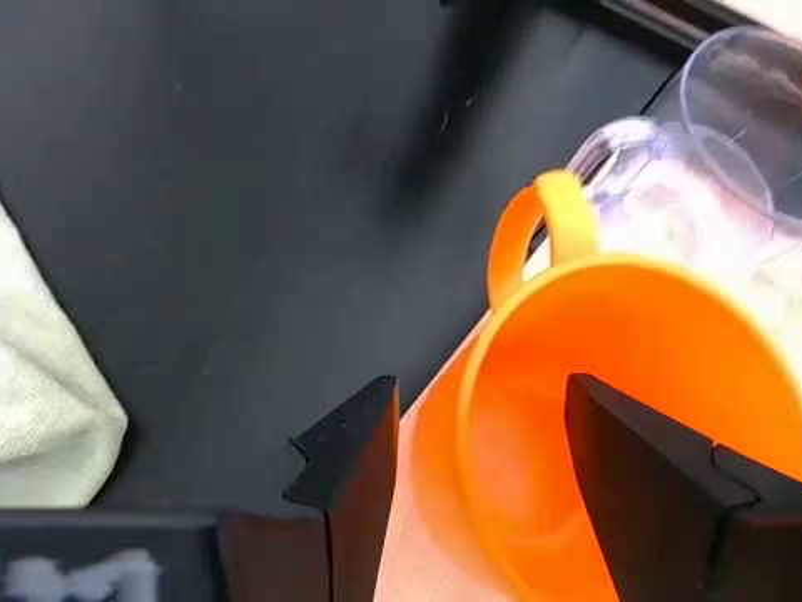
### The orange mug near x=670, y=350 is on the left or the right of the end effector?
I'm going with right.

